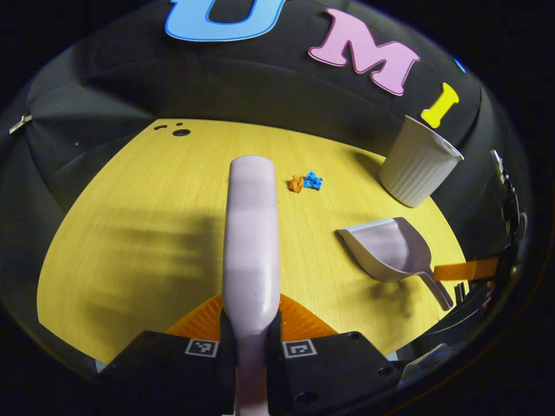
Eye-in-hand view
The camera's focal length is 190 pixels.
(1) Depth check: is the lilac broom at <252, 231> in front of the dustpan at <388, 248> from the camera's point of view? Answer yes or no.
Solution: Yes.
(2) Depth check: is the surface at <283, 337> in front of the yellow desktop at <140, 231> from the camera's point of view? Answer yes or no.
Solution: Yes.
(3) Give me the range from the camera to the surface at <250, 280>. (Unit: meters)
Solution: The surface at <250, 280> sits about 0.105 meters away.
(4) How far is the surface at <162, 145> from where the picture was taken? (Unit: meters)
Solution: It's roughly 0.404 meters from the lens.
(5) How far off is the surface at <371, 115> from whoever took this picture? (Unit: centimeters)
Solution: I'd estimate 50.9 centimeters.
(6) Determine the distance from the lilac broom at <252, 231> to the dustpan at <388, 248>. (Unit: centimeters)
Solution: Estimated: 34.0 centimeters.
